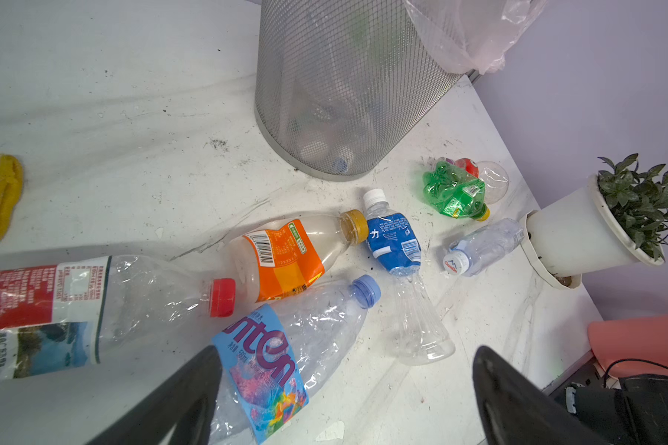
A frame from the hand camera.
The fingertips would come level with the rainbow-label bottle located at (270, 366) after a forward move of 6.3 cm.
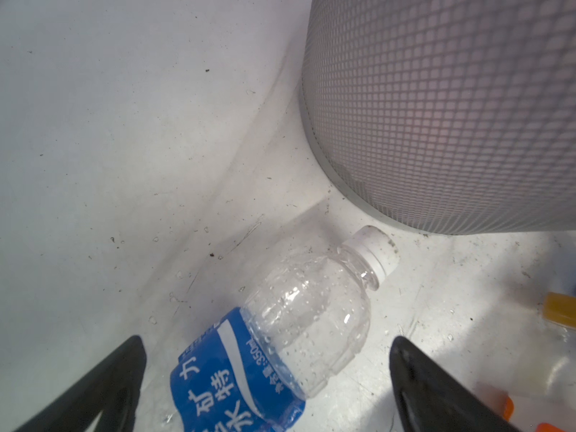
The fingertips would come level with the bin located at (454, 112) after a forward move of 2.2 cm.
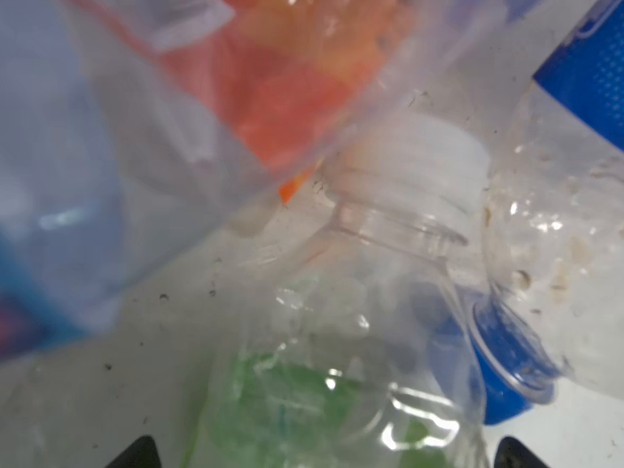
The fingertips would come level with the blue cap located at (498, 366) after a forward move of 0.7 cm.
